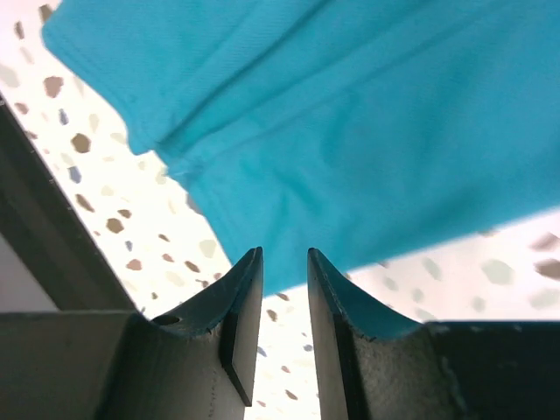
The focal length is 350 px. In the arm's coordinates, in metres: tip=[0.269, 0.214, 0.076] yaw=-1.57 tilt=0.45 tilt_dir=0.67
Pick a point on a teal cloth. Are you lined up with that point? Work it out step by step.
Teal cloth: pixel (366, 131)
Where the gripper would land: (318, 190)
Error right in the picture ≈ 0.024 m
Error up in the picture ≈ 0.038 m
Picture right, in the arm's axes = (cos(yaw), sin(yaw)) = (cos(-1.57), sin(-1.57)) = (0.001, -1.000)
Picture up, in the arm's axes = (-sin(yaw), cos(yaw)) = (1.000, 0.001)
Move = error right × picture right + error up × picture up = 0.024 × (0.001, -1.000) + 0.038 × (1.000, 0.001) = (0.038, -0.024) m
Goal = tip + move = (0.269, 0.214) + (0.038, -0.024) = (0.307, 0.190) m
Length of the move = √(0.038² + (-0.024)²) = 0.045 m
Lined up (within 0.02 m)? 0.045 ≥ 0.02, so no
